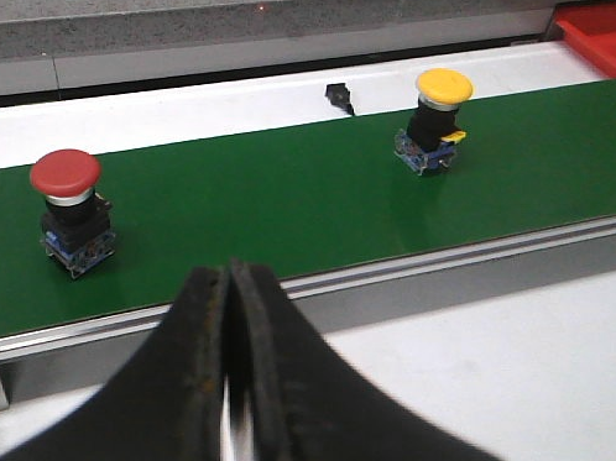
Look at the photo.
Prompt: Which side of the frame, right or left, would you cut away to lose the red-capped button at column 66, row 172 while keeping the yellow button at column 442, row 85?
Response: left

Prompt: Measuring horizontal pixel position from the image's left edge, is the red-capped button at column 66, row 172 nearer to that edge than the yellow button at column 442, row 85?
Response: yes

